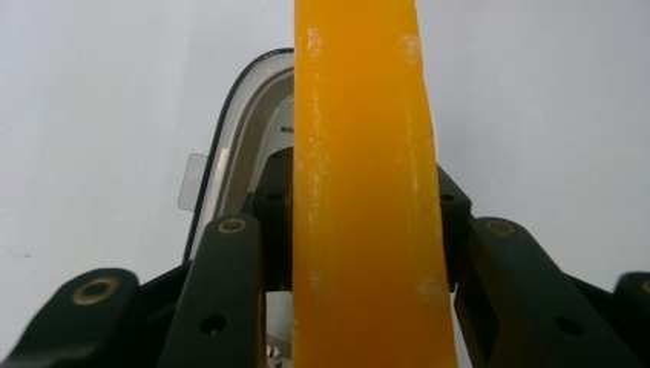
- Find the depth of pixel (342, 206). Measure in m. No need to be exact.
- 0.07 m.
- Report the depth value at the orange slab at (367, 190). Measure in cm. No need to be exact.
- 7 cm.
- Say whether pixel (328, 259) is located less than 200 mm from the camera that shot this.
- Yes.
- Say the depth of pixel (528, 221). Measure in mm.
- 179 mm.
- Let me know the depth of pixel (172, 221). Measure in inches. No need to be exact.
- 7 in.
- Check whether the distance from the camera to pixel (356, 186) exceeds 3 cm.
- Yes.
